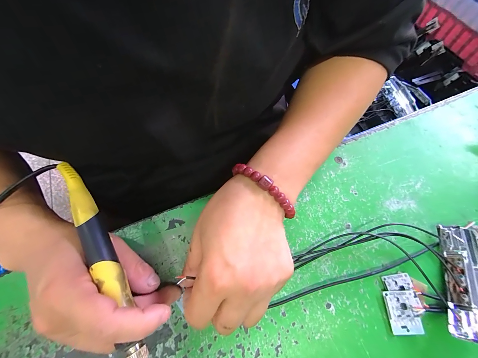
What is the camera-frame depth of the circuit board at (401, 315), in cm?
18.5
